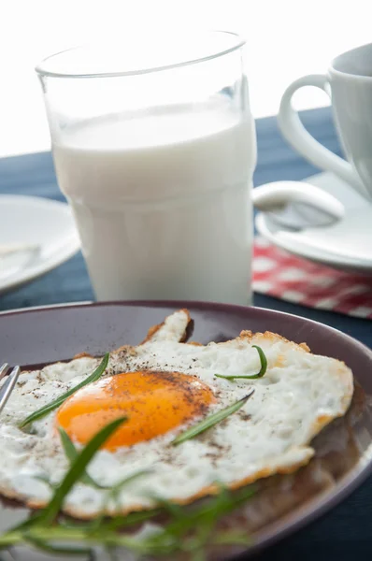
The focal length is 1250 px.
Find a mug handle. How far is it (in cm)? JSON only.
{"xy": [307, 138], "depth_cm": 52.1}
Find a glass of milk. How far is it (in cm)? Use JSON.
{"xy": [156, 164], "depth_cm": 45.5}
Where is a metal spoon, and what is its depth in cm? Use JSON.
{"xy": [297, 205], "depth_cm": 50.2}
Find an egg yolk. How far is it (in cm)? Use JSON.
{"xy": [135, 404], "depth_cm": 37.0}
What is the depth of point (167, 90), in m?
0.45
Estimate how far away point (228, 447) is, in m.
0.36
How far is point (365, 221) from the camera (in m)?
0.52
